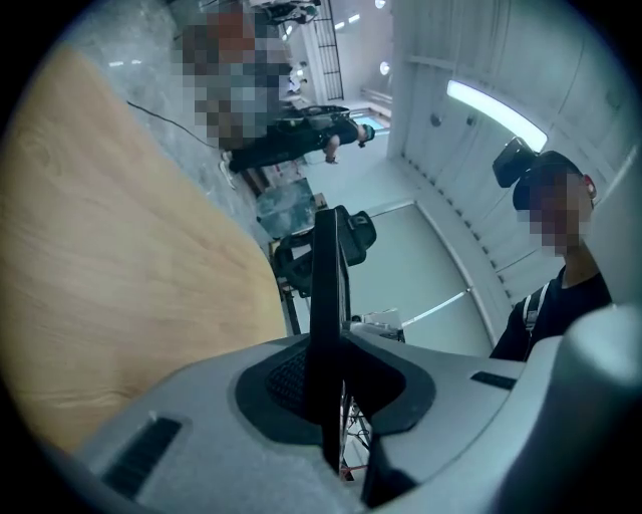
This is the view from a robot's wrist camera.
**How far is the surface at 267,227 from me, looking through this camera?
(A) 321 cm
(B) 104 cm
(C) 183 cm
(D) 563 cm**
(C)

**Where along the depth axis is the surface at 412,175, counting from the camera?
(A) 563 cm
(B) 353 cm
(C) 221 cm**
(C)

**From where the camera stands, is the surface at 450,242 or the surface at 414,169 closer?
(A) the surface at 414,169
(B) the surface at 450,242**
(B)

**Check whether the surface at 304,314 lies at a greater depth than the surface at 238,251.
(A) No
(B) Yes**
(B)

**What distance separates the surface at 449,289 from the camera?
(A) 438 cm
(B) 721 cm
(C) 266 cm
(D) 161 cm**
(D)

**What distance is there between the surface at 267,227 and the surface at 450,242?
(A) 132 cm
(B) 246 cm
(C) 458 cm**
(B)

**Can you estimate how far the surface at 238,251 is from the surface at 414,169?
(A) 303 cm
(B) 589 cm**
(A)

